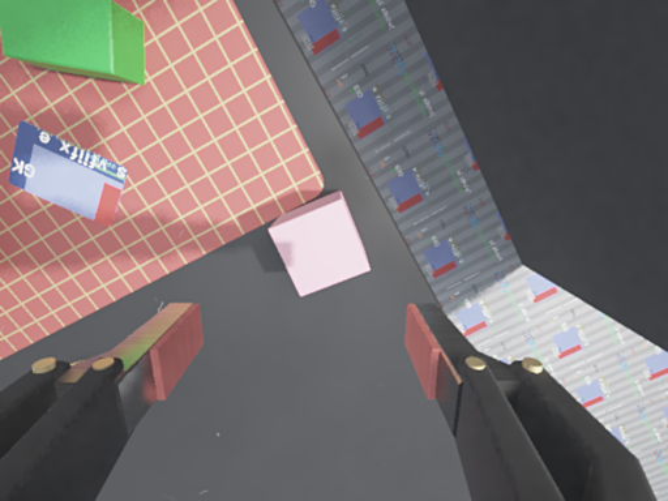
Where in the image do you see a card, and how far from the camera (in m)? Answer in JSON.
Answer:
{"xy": [65, 174], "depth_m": 0.264}

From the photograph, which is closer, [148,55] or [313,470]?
[148,55]

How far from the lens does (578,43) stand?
38.9 cm

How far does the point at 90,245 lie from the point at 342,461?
32.8cm

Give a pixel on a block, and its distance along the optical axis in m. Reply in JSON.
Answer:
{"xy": [320, 244], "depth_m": 0.225}

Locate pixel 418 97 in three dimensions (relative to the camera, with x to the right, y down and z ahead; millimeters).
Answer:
(214, -390, 829)

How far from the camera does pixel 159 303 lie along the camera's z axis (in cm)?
30.0

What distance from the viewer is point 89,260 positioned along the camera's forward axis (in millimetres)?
287

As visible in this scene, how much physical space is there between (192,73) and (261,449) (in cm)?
36.3

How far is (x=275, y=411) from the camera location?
33.5 centimetres

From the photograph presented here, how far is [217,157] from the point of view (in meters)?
0.26

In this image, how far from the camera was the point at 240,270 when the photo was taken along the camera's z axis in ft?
0.95

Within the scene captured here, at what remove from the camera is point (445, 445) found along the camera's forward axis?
34.7 centimetres

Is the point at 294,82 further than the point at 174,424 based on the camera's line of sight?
No

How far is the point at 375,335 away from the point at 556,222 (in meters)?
0.55

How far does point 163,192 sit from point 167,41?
0.364 feet

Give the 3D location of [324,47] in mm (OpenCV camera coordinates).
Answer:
(-24, -497, 798)

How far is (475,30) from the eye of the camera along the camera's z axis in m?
0.57

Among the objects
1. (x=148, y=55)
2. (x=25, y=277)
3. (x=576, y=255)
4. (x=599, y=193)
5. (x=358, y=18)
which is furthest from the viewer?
(x=358, y=18)
